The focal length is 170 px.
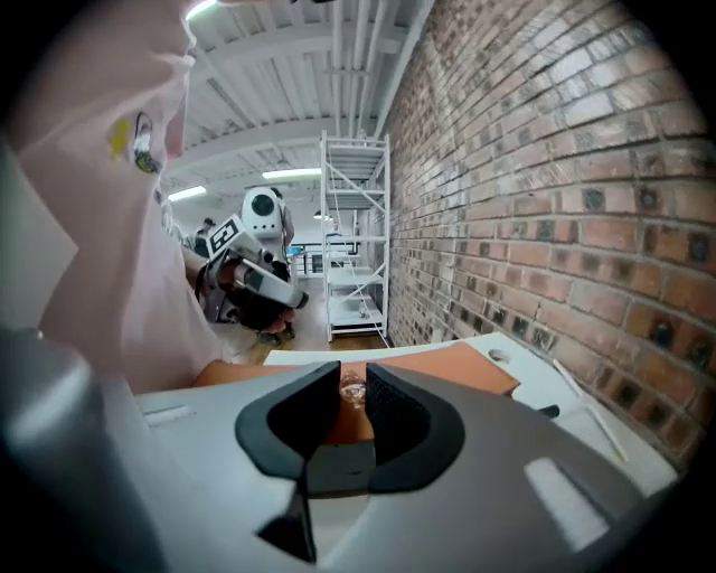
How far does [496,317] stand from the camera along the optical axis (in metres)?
0.407

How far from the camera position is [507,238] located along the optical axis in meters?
0.360

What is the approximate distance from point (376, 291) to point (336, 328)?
0.649m

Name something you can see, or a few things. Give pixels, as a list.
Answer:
- brick wall (536, 168)

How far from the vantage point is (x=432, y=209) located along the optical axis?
74.7 centimetres

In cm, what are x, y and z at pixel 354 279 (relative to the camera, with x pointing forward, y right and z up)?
(168.7, -4.7, 4.6)

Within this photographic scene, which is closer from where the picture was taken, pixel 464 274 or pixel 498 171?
pixel 498 171

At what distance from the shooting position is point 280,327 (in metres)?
0.245

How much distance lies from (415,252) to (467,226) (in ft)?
1.452

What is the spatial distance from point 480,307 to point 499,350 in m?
0.188

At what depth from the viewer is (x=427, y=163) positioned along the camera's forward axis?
0.726 metres

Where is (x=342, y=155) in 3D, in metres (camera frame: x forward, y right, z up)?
(1.337, -0.147, 1.189)

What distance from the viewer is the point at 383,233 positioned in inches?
64.66

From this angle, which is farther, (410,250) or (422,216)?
(410,250)

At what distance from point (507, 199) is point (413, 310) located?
775 mm

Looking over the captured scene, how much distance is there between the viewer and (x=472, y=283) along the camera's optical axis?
513 mm

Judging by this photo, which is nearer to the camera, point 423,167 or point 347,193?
point 423,167

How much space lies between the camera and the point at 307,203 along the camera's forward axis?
3885 mm
